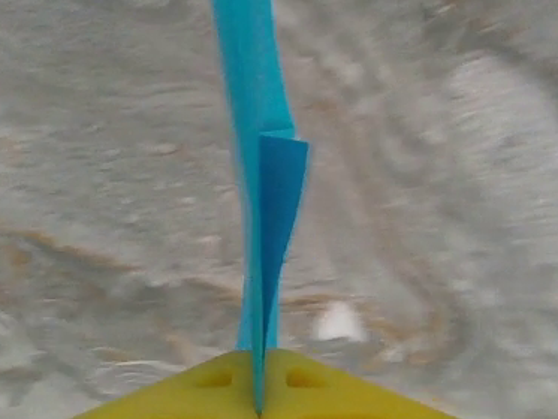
From the viewpoint of this photo, the teal paper at (238, 27) is 24 centimeters away.
Pixel (382, 114) has a depth from the camera of 25 centimeters.
The depth of pixel (103, 273) is 23 centimeters.
The photo places pixel (415, 90) at a depth of 25 centimeters.
The actual distance between the teal paper at (238, 27) and pixel (483, 277) is close to 15 centimeters.
From the lens, pixel (483, 277) is about 26 centimeters away.
